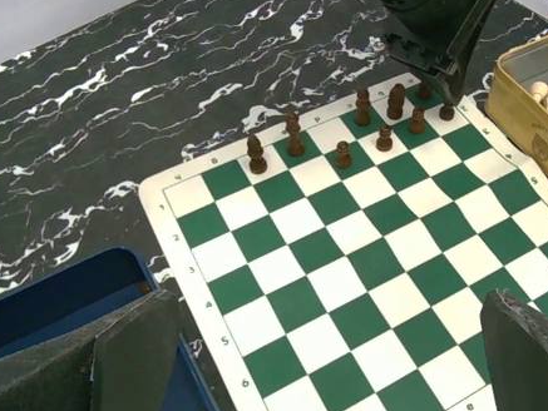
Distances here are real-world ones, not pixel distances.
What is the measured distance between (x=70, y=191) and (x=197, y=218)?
0.13 metres

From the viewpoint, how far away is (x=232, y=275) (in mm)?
459

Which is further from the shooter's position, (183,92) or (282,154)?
(183,92)

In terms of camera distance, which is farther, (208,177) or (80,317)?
(208,177)

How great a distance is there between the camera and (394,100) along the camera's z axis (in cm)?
52.6

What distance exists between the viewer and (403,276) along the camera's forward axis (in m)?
0.44

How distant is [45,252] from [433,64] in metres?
0.36

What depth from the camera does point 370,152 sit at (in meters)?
0.52

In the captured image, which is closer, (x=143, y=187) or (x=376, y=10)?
(x=143, y=187)

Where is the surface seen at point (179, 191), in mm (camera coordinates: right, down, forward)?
(-83, -12, 518)

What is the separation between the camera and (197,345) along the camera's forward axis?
1.399ft

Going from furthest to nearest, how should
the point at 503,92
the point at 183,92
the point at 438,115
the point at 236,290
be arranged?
1. the point at 183,92
2. the point at 438,115
3. the point at 503,92
4. the point at 236,290

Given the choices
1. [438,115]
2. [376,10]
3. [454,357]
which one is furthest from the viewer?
[376,10]

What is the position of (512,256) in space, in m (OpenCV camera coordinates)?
(0.201, 0.042, 0.433)

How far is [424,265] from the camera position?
0.44 meters

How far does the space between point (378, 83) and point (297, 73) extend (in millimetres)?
88

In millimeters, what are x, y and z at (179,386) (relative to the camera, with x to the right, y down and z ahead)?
(-68, 134, 407)

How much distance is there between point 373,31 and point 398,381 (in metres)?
0.41

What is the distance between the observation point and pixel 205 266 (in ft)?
1.53

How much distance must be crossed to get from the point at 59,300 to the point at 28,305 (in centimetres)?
2.2

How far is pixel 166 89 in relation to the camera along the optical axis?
604mm

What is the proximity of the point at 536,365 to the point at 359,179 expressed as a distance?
0.41 m

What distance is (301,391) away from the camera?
39.3cm
